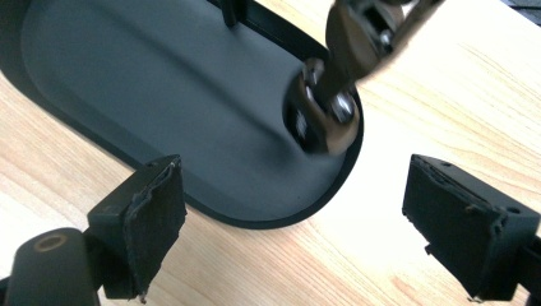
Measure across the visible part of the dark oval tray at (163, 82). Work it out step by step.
Real span ≈ 14.5 cm
Edge pixels: (127, 161), (221, 17)
Apparent span = √((221 - 127)² + (161 - 17)²) = 172 px
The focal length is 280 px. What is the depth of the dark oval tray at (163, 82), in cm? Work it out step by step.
Depth = focal length × real span / apparent span = 280 × 14.5 / 172 = 23.6 cm
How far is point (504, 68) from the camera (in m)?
0.251
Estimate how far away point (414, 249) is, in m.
0.226
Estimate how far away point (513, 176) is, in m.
0.239
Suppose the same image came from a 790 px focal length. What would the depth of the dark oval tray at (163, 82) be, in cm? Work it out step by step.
Depth = focal length × real span / apparent span = 790 × 14.5 / 172 = 66.6 cm
